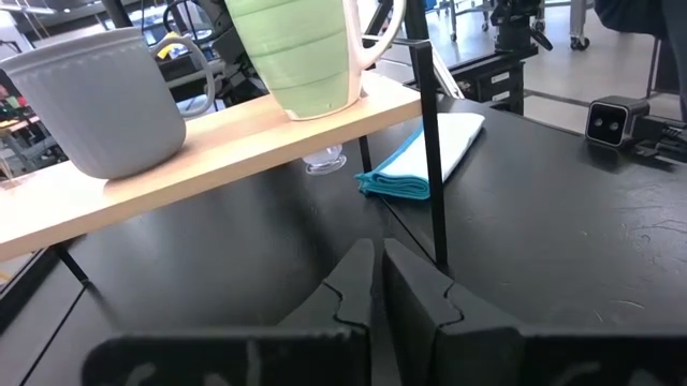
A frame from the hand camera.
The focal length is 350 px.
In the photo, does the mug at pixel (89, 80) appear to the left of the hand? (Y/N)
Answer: Y.
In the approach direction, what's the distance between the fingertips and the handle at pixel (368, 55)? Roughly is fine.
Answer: 18 centimeters.
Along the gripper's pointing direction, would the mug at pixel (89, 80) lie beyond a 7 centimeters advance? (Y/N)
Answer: Y.
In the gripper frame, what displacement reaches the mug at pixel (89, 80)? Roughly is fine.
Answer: Left 17 centimeters; up 5 centimeters; forward 13 centimeters.
